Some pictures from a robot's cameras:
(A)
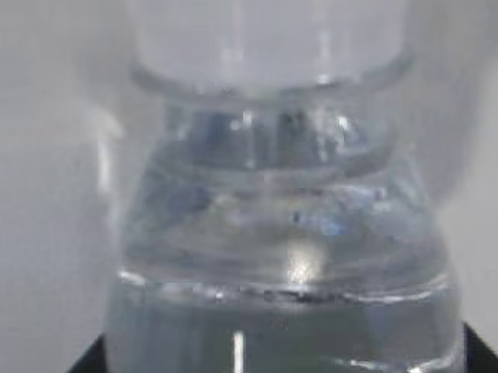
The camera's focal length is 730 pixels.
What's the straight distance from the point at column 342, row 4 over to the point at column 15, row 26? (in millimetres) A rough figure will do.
Looks like 51 mm.
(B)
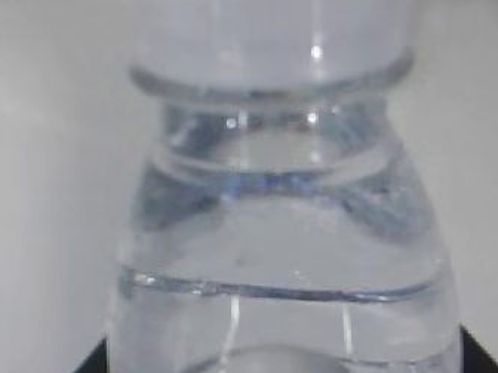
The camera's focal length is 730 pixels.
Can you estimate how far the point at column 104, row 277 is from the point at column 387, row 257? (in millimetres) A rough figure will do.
77 mm
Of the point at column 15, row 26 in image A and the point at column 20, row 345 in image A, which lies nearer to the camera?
The point at column 15, row 26 in image A, by the look of it.
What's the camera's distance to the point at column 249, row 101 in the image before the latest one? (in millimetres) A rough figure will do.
I'd say 116 mm.
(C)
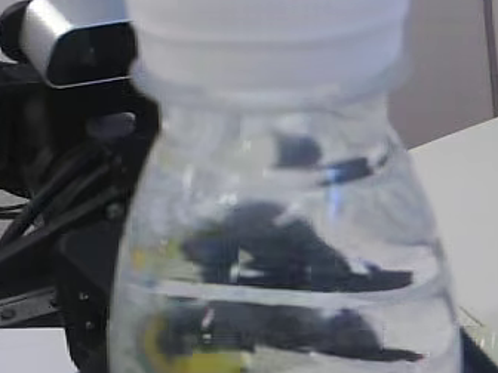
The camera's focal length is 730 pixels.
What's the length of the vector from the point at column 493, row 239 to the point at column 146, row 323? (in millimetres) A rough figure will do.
That's roughly 699 mm.
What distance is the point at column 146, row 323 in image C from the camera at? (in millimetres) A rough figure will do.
Its depth is about 95 mm.
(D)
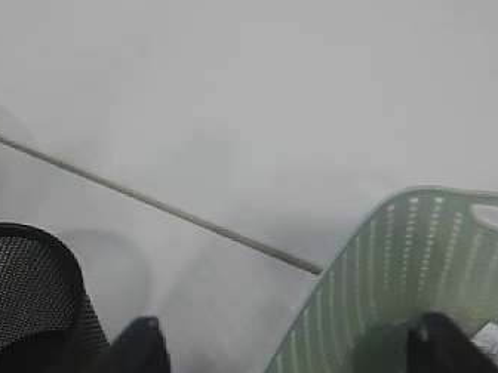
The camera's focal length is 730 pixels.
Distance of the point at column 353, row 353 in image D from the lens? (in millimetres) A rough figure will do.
It's roughly 371 mm from the lens.
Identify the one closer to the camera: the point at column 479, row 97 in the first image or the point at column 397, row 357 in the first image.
Should be the point at column 397, row 357 in the first image.
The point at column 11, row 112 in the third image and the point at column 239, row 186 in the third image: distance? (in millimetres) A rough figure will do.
roughly 270 mm
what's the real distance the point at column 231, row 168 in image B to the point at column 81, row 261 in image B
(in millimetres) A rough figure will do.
They're about 49 mm apart.
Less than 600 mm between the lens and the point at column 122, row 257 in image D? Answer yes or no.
yes
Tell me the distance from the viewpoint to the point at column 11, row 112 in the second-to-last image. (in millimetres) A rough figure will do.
About 338 mm from the camera.
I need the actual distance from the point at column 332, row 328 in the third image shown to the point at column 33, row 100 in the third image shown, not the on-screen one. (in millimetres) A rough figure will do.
Approximately 268 mm.
